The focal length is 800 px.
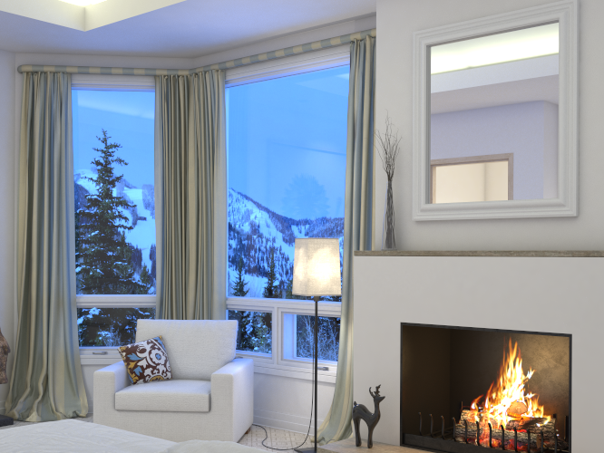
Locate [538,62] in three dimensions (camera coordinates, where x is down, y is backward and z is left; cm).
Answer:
(-73, -359, -105)

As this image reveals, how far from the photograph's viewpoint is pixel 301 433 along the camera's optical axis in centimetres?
495

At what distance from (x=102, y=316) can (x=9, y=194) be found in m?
1.05

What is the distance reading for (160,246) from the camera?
563 cm

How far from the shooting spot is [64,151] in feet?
18.3

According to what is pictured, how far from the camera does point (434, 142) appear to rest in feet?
12.9

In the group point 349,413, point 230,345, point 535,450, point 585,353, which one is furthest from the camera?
point 230,345

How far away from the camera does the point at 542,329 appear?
3.43 metres

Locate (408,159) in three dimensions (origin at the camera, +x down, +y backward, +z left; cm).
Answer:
(-34, -405, -54)

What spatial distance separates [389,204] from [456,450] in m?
1.24

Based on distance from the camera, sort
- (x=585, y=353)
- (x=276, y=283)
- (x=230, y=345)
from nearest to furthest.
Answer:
(x=585, y=353)
(x=230, y=345)
(x=276, y=283)

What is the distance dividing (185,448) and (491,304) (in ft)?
5.99

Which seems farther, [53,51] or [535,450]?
[53,51]

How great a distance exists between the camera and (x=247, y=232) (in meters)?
5.46

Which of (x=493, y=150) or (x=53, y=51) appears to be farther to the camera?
(x=53, y=51)

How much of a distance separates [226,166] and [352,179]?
1.14 meters

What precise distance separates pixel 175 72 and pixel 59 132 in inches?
35.5

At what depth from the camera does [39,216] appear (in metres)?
5.56

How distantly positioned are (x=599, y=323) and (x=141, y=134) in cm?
360

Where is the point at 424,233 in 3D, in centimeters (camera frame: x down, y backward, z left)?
(3, -397, -61)

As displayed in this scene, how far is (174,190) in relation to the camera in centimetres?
569

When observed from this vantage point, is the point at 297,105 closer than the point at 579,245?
No

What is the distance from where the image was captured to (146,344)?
15.7ft
